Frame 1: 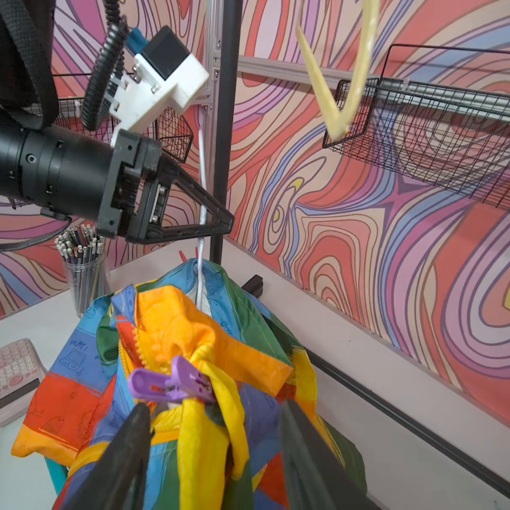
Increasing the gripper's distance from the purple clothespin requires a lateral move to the right.
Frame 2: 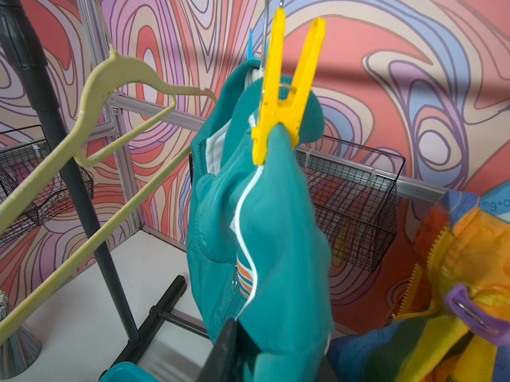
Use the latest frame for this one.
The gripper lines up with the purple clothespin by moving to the right.
